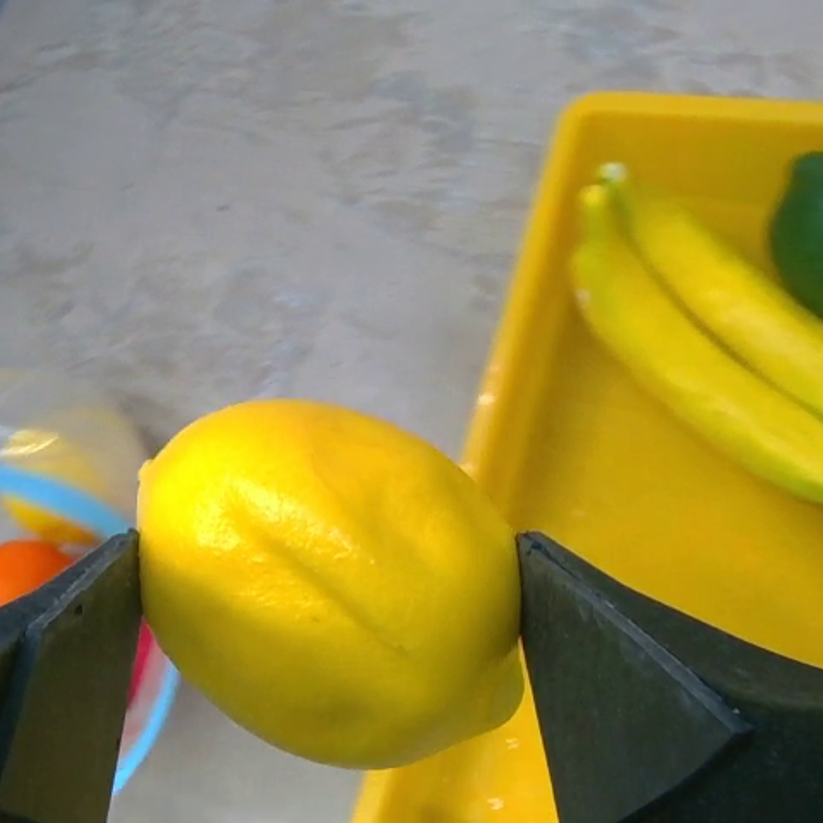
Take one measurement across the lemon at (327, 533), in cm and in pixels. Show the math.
Physical size ≈ 6.6 cm
Edges: (322, 406), (337, 765)
Size in pixels = sqrt((337 - 322)^2 + (765 - 406)^2) = 359 px
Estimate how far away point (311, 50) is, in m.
0.490
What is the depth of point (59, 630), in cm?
9.8
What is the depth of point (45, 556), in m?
0.398
